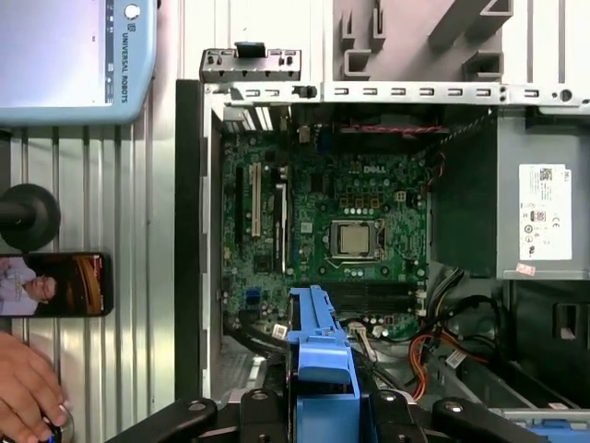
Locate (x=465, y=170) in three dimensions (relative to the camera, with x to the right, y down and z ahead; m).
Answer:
(0.166, -0.054, 0.354)

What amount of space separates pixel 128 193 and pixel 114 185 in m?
0.020

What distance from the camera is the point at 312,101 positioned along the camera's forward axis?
28.1 cm

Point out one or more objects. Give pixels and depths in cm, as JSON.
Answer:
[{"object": "teach pendant", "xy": [75, 56], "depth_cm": 41.8}, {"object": "phone", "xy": [56, 284], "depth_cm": 44.1}, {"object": "blue bracket", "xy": [319, 343], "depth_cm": 13.1}]

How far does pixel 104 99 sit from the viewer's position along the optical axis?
1.365 feet

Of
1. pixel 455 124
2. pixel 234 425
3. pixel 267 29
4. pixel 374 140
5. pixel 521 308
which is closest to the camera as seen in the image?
pixel 234 425

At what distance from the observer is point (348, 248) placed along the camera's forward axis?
42.9 cm

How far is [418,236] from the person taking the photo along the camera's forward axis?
1.425 feet

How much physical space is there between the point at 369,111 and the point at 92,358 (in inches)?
17.26

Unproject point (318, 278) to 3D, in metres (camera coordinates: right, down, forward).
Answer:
(0.028, 0.062, 0.435)

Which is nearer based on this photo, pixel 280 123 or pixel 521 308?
pixel 280 123

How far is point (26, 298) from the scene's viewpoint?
0.443 m

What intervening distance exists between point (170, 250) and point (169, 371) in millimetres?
152

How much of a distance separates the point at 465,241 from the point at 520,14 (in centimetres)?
31.9

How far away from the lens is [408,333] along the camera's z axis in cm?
43.5

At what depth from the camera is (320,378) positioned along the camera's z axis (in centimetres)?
11.9

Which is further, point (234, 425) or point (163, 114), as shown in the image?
point (163, 114)

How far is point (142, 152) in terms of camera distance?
1.486 feet
